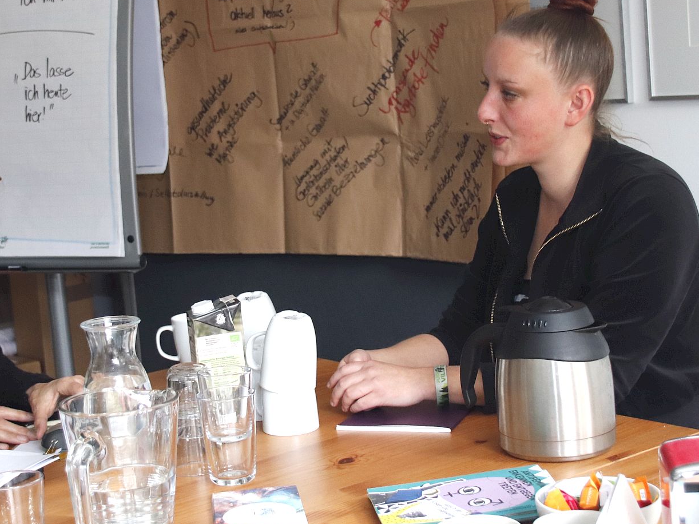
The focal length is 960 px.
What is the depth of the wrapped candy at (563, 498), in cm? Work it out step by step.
Edges: (546, 495), (579, 507)
Real size ~ 3.3 cm
Size in pixels = sqrt((579 - 546)**2 + (507 - 495)**2) = 35 px
Distance = focal length * real size / size in pixels = 960 * 3.3 / 35 = 90.5 cm
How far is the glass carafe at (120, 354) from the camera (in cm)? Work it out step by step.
Edges: (115, 316), (115, 388)
Real size ~ 9.9 cm
Size in pixels = 388 - 316 = 72 px
Distance = focal length * real size / size in pixels = 960 * 9.9 / 72 = 132.0 cm
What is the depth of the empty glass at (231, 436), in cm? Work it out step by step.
Edges: (225, 388), (236, 485)
Real size ~ 11.8 cm
Size in pixels = sqrt((236 - 225)**2 + (485 - 388)**2) = 98 px
Distance = focal length * real size / size in pixels = 960 * 11.8 / 98 = 115.6 cm
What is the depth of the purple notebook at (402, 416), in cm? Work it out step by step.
Edges: (347, 416), (465, 416)
Real size ~ 16.8 cm
Size in pixels = 465 - 347 = 118 px
Distance = focal length * real size / size in pixels = 960 * 16.8 / 118 = 136.7 cm
